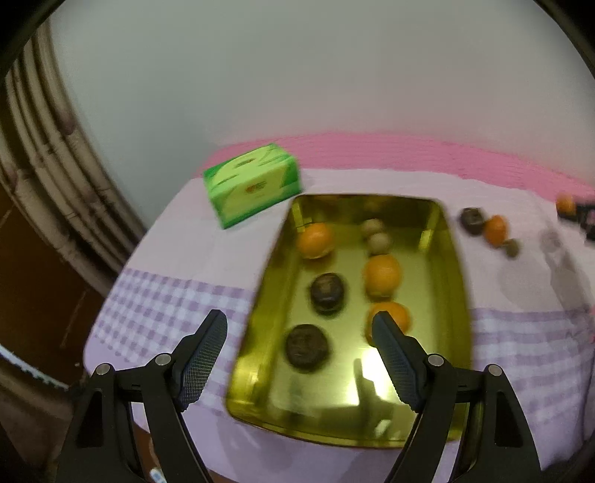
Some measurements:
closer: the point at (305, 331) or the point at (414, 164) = the point at (305, 331)
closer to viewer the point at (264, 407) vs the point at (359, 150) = the point at (264, 407)
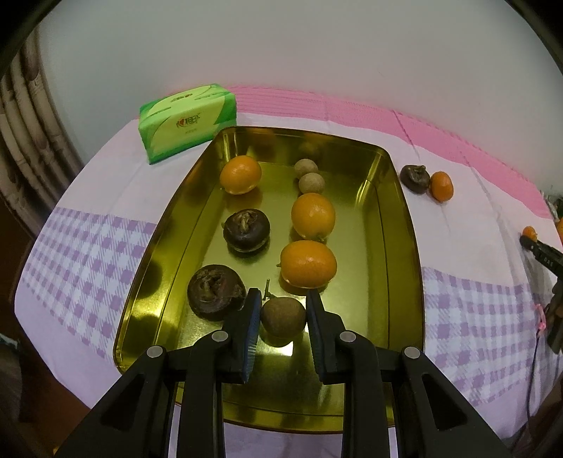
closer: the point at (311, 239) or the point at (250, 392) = the point at (250, 392)
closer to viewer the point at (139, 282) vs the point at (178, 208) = the point at (139, 282)
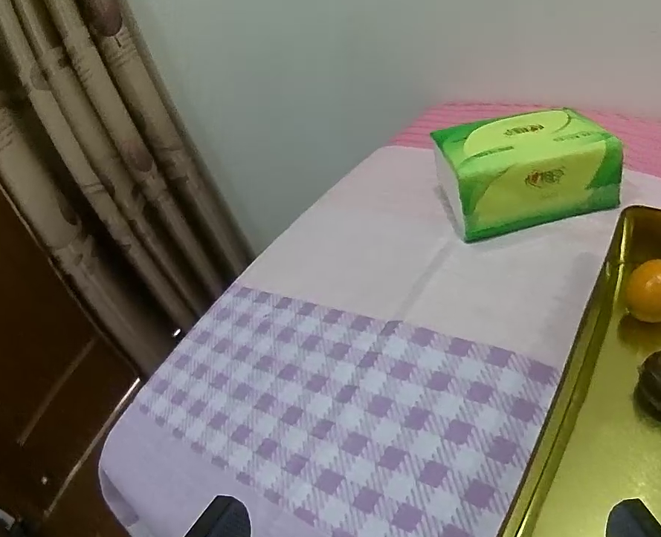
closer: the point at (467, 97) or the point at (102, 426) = the point at (467, 97)
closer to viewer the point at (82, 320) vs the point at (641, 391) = the point at (641, 391)
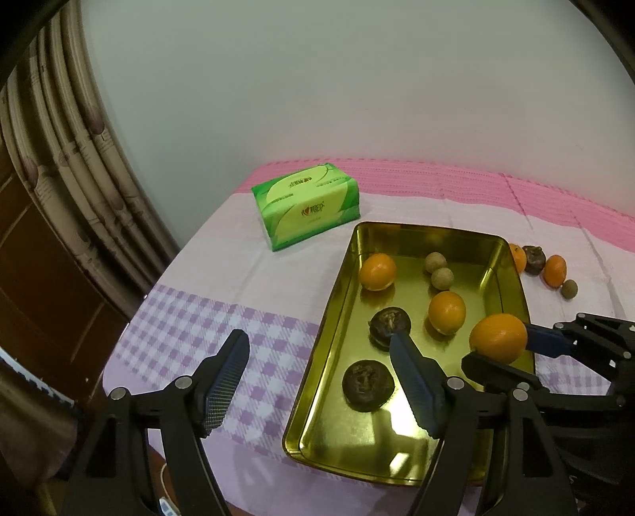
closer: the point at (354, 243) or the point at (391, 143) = the point at (354, 243)
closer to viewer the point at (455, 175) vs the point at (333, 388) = the point at (333, 388)
